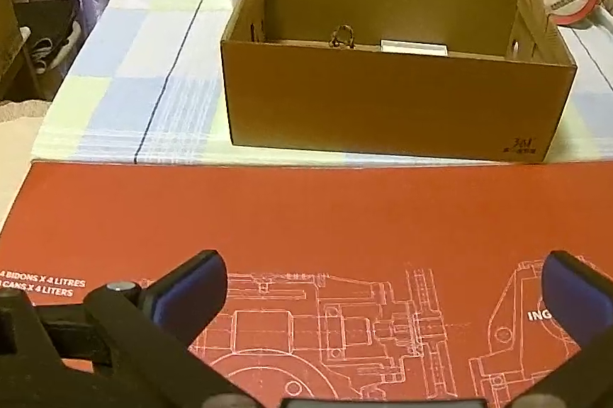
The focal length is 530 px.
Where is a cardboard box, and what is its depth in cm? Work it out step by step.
Position in the image: (490, 98)
Endpoints: (221, 46), (575, 67)
Size in pixels = sqrt((575 - 221)^2 + (67 - 46)^2) = 355 px
Real size ≈ 32.9 cm
Distance = focal length * real size / size in pixels = 530 * 32.9 / 355 = 49.1 cm
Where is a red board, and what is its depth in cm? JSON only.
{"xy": [372, 283], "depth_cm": 43.3}
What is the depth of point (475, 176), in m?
0.542
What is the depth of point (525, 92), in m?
0.497
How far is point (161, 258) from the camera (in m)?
0.424
